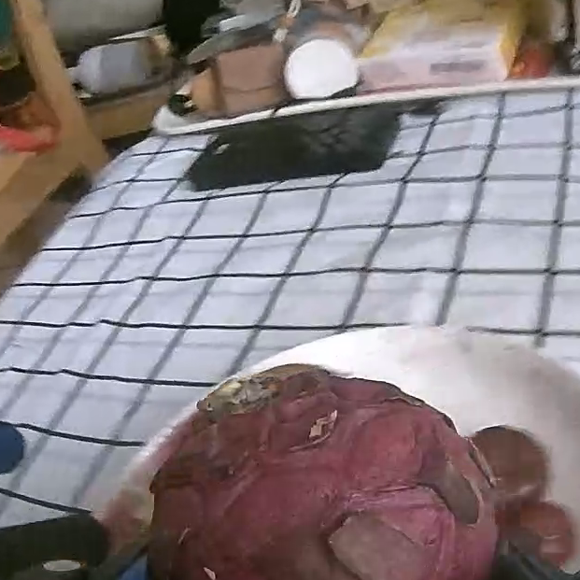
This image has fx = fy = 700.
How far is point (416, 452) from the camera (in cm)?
11.5
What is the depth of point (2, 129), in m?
0.812
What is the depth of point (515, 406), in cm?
24.4
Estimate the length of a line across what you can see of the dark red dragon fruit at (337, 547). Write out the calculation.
Real size ≈ 5.8 cm
Opposite edges: (150, 536), (494, 557)
Apparent size = √((494 − 150)² + (557 − 536)²) = 345 px
